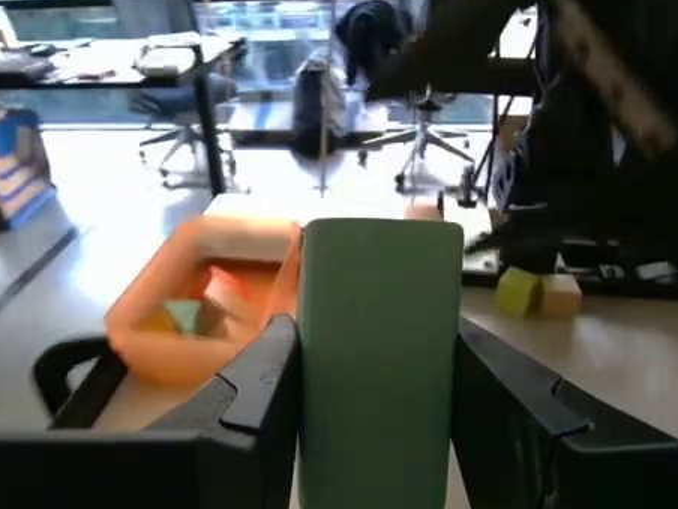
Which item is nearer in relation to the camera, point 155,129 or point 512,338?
point 512,338

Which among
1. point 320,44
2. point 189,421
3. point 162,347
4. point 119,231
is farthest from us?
point 320,44

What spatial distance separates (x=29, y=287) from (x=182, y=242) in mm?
1841

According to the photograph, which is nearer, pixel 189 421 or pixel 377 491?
pixel 189 421

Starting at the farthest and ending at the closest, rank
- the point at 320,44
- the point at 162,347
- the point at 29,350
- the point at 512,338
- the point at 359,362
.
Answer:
the point at 320,44
the point at 29,350
the point at 512,338
the point at 162,347
the point at 359,362

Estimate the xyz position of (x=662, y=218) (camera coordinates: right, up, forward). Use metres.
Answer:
(0.105, 0.012, 0.163)

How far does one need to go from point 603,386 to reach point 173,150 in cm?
284.2

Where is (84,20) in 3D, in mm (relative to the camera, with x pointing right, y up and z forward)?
(-1539, 1416, 2836)

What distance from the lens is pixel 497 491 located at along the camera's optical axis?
0.075 m

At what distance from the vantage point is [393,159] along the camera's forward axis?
2.848 m

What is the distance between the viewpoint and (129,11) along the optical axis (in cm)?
264.5

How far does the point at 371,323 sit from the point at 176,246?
0.417 m

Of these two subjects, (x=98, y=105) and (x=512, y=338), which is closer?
(x=512, y=338)

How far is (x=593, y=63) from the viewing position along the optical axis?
0.179 meters

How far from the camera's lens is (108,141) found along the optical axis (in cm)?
326.1

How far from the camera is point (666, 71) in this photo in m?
0.165

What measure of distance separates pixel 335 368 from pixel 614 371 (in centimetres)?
39.2

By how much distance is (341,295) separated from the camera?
0.093 metres

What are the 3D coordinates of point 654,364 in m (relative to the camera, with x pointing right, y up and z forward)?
(0.261, -0.091, 0.414)

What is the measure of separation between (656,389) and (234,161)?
270.8 cm

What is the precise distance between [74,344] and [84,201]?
248.1cm

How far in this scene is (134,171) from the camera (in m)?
2.875

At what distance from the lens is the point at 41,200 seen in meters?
2.500
